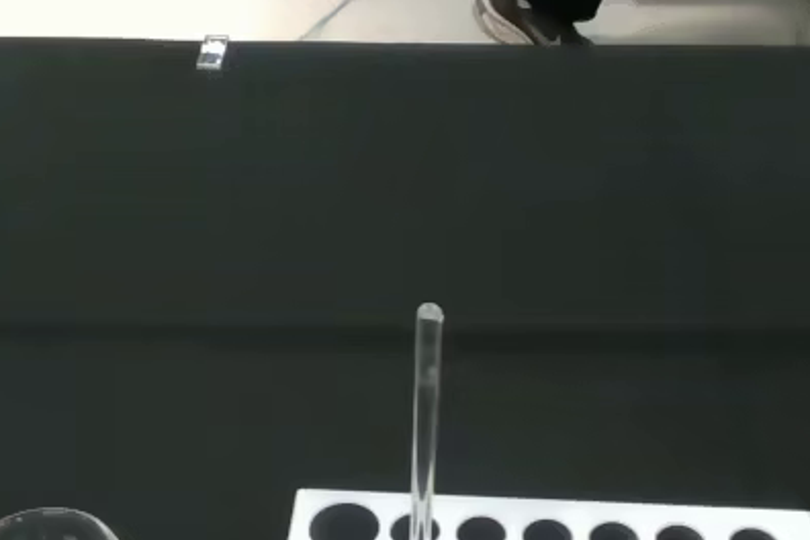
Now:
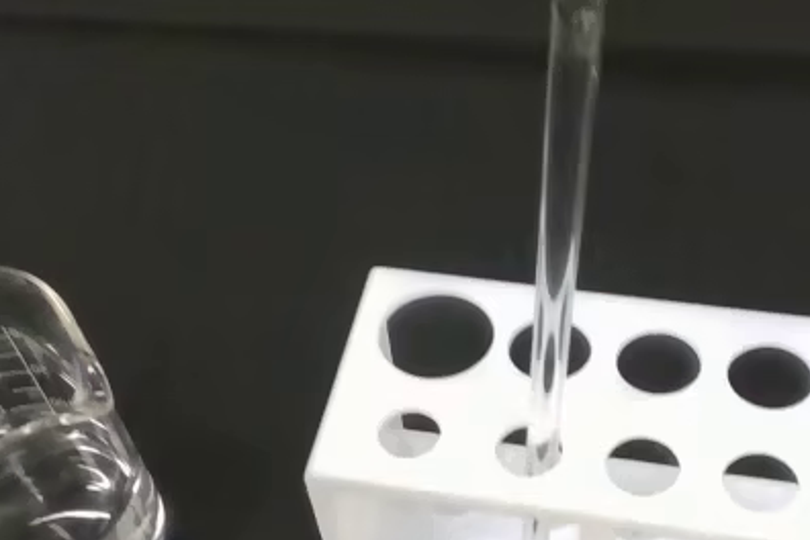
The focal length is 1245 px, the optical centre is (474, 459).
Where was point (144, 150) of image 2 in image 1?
[103, 418]
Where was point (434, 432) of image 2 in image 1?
out of view
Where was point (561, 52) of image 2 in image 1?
[421, 386]
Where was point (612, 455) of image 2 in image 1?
out of view
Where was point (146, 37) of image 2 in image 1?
[93, 337]
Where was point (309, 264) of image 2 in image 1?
[235, 490]
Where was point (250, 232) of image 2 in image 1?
[189, 470]
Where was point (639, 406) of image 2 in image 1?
out of view
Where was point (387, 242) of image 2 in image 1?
[288, 470]
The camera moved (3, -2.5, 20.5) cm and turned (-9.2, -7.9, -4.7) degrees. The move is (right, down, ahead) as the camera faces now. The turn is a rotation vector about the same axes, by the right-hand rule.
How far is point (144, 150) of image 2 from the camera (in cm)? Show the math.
Match in image 1: (103, 418)
Lens distortion: small
Corrected for the turn = (103, 418) rotated by (9.2, 7.9, 4.7) degrees = (291, 196)
Parallax in x = 291 - 144 = 147 px
Pixels from centre = 291 - 474 = -183 px
Depth = (focal length × move right - pixels from centre × move ahead) / parallax = (1245 × 3 - (-183) × 20.5) / 147 = (3735 - (-3751.5)) / 147 = 7486.5 / 147 = 50.9 cm
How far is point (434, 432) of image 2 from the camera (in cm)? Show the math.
Match in image 1: out of view, so can't triangulate
Depth ≈ 32.0 cm
